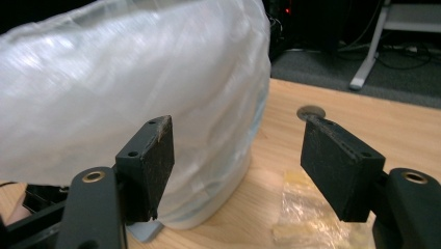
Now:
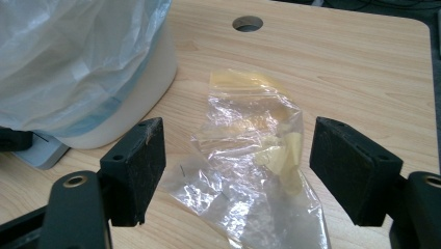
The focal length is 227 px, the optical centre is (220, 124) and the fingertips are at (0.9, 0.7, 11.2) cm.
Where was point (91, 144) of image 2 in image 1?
[183, 225]
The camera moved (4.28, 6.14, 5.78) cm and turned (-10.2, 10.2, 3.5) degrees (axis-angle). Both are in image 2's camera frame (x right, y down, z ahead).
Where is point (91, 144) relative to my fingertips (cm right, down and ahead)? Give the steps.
In image 1: (183, 225)
Lens distortion: small
With the camera's turn undone = (183, 225) rotated by (10.2, -10.2, -3.5) degrees = (149, 186)
Parallax in x = 149 - 91 = 58 px
Pixels from centre = 149 - 220 = -71 px
Depth = (focal length * move right - pixels from centre * move ahead) / parallax = (227 * 4.28 - (-71) * 5.78) / 58 = (971.56 - (-410.38)) / 58 = 1381.94 / 58 = 23.8 cm
Right of the camera ≈ -13.7 cm
Down from the camera ≈ 2.2 cm
Offset = (right, down, depth) - fingertips = (-13.7, 2.2, 23.8) - (0.9, 0.7, 11.2) = (-14.6, 1.5, 12.6) cm
Between the fingers? no
